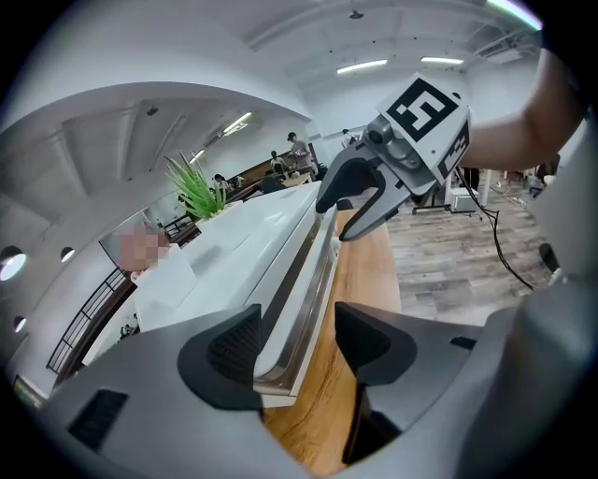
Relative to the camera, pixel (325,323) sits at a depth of 1.0 ft.
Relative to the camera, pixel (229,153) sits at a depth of 15.5 ft.
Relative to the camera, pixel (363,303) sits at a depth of 1.0 ft.
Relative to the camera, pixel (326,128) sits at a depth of 13.4 ft.
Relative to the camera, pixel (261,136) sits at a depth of 14.3 ft.
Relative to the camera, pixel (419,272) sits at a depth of 3.3 ft.
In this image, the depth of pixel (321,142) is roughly 14.4 ft.
